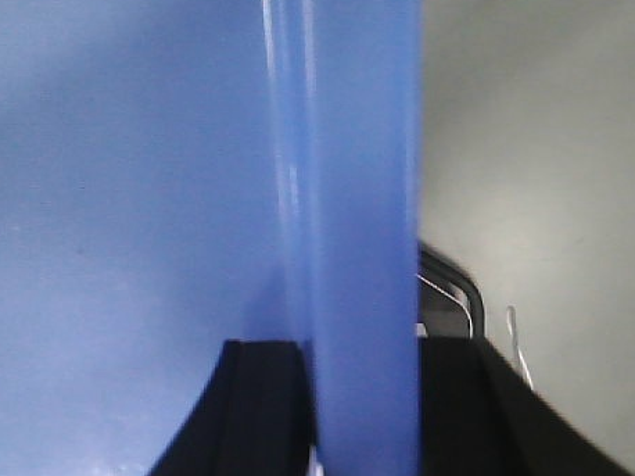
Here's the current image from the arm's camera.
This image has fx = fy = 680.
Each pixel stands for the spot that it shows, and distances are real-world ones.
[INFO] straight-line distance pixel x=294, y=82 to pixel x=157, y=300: 6 centimetres
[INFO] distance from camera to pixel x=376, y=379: 9 centimetres
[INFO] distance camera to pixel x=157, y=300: 15 centimetres
